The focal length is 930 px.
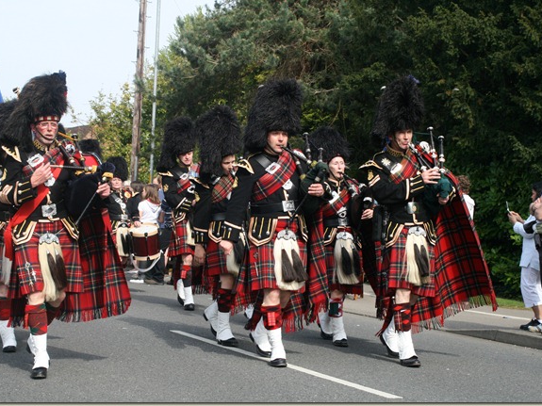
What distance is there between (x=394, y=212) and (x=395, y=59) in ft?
32.5

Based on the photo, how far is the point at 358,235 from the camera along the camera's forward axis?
31.3ft

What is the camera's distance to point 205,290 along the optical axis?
10.2m

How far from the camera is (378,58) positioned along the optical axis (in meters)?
17.9

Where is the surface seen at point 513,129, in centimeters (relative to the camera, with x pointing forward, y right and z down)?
(1443, 376, -114)

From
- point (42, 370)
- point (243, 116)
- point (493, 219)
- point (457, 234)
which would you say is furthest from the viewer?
point (243, 116)

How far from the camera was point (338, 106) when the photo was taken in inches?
805

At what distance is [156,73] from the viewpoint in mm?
30973

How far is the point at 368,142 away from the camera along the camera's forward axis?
63.6 feet

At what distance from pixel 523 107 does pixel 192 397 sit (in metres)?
8.87

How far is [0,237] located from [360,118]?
990 cm

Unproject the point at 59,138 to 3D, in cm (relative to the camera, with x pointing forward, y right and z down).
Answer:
(805, -184, -56)

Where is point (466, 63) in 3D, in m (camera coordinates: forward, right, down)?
(15.06, 3.17, -2.26)

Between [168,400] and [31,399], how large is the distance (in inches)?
38.5

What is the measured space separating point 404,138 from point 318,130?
8.08ft

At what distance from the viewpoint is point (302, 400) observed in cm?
657

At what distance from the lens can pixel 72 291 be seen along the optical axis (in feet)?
25.6

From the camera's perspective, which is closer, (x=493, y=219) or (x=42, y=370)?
(x=42, y=370)

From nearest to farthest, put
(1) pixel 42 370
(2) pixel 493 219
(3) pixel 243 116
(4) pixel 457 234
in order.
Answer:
(1) pixel 42 370
(4) pixel 457 234
(2) pixel 493 219
(3) pixel 243 116

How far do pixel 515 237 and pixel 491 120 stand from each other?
199 cm

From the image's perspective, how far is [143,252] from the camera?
46.3 ft

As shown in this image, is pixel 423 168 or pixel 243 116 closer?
pixel 423 168

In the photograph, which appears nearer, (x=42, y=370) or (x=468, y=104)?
(x=42, y=370)
